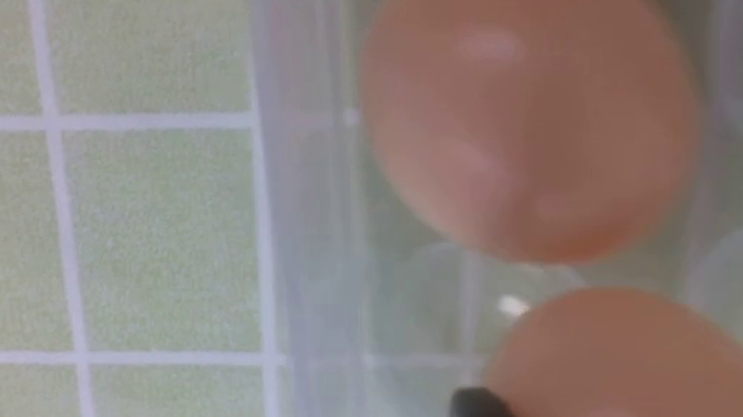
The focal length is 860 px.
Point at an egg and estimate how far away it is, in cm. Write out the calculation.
Pixel: (529, 95)
Endpoints: (362, 103), (697, 103)
Size in the image = 697 - 362 = 335 px
Physical size ~ 5.0 cm
Distance = focal length * physical size / size in the image = 860 * 5.0 / 335 = 12.8 cm
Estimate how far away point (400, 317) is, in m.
0.173
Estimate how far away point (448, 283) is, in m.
0.168
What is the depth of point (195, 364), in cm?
18.3
